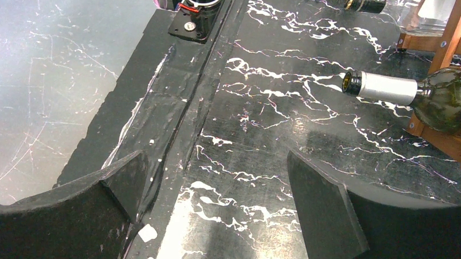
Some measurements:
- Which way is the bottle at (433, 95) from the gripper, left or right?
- right
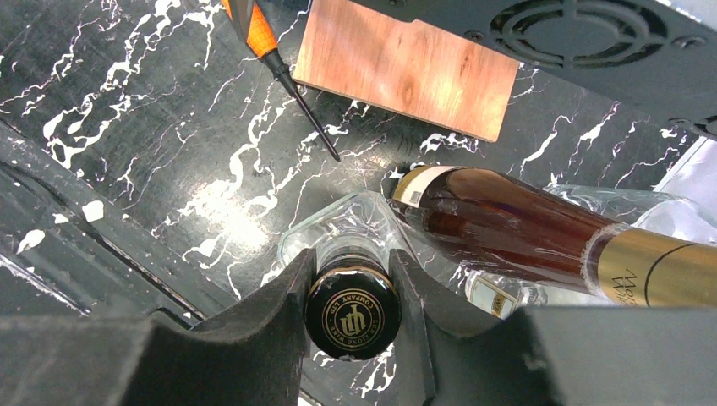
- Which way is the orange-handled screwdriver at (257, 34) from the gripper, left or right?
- left
